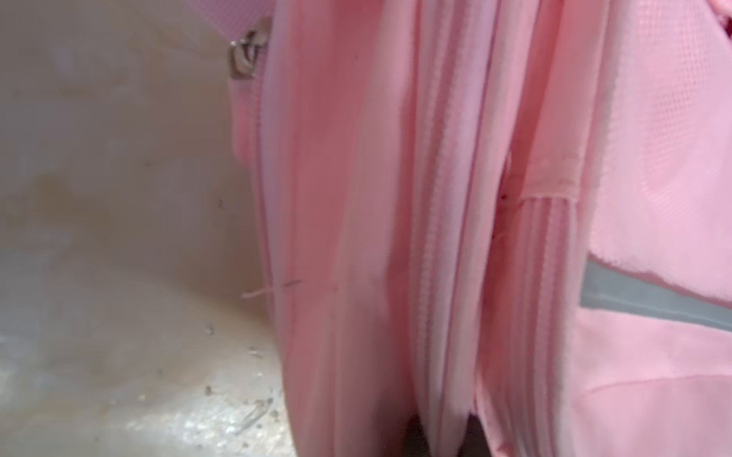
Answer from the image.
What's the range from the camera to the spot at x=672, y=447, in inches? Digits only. 4.2
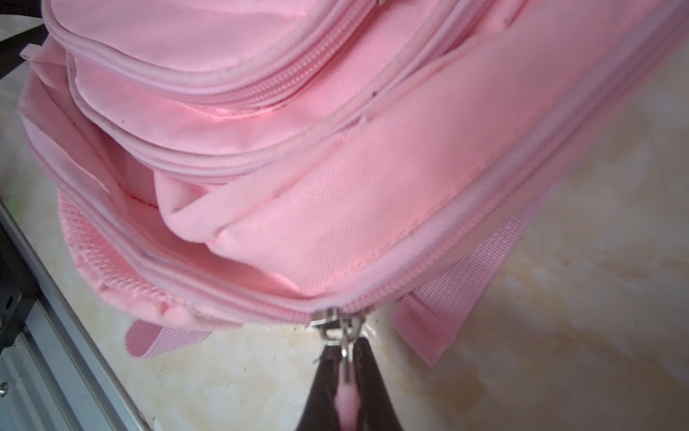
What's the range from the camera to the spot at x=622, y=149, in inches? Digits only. 4.2
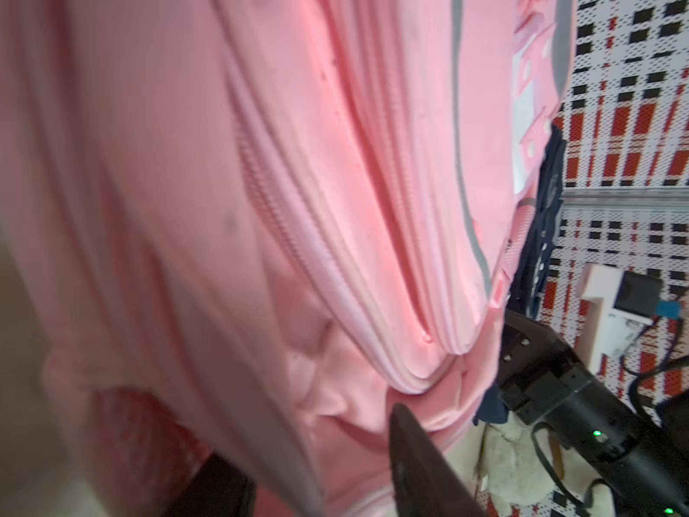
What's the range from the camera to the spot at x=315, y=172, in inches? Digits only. 2.5
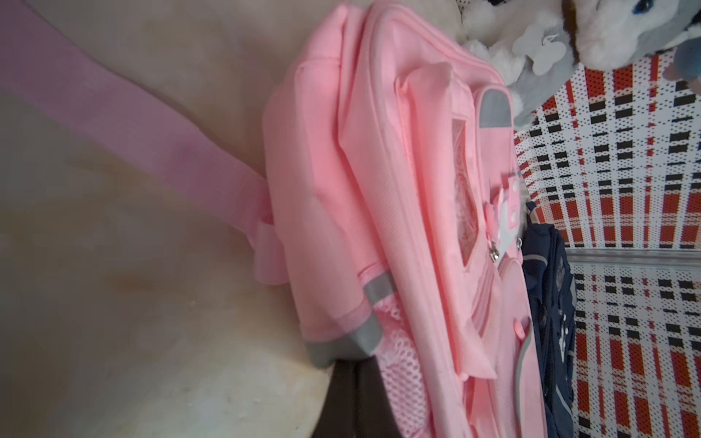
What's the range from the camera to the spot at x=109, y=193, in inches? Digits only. 3.7
